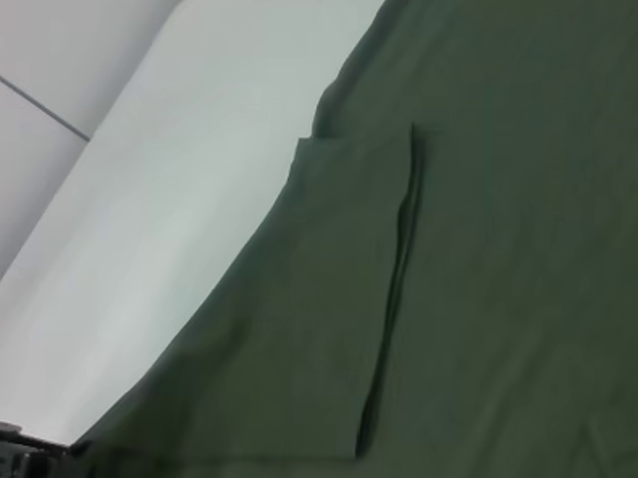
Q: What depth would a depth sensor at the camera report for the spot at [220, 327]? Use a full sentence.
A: The spot at [220, 327] is at a depth of 54.5 cm.
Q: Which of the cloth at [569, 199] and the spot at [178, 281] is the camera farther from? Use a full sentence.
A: As for the cloth at [569, 199] and the spot at [178, 281], the farther away is the spot at [178, 281].
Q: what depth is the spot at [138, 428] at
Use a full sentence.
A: From the look of it, the spot at [138, 428] is 54.7 cm from the camera.
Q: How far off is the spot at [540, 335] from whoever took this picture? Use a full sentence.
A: The spot at [540, 335] lies at roughly 38.5 cm from the camera.
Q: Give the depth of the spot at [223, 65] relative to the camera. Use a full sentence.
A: The spot at [223, 65] appears at a camera distance of 74.3 cm.
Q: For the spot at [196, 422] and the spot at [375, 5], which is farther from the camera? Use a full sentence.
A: Between the spot at [375, 5] and the spot at [196, 422], the one that lies farther from the camera is the spot at [375, 5].
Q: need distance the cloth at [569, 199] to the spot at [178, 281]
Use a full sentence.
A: distance from the cloth at [569, 199] to the spot at [178, 281] is roughly 29.0 cm
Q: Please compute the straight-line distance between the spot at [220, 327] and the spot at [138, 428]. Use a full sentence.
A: A string stretched from the spot at [220, 327] to the spot at [138, 428] would measure 7.2 cm.
